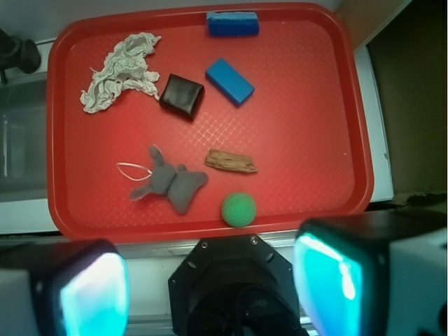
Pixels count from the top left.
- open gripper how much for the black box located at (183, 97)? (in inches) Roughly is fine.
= 2
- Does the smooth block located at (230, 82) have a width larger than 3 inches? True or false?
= false
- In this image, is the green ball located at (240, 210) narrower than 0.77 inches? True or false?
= false
